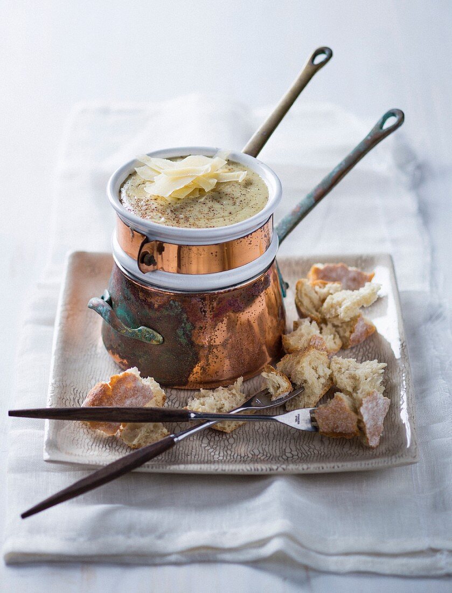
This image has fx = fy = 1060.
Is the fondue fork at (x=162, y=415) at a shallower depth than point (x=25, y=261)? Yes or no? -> yes
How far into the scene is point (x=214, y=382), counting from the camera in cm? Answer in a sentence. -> From the lens, point (x=214, y=382) is about 83.0cm away.
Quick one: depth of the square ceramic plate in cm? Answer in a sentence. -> From the viewpoint of this photo, the square ceramic plate is 79.5cm away.
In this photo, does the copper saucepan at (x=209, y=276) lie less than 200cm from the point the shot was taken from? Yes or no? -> yes
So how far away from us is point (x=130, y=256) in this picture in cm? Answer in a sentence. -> Point (x=130, y=256) appears at a camera distance of 80.2cm.
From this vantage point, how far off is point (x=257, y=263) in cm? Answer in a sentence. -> The camera is separated from point (x=257, y=263) by 80.4cm.
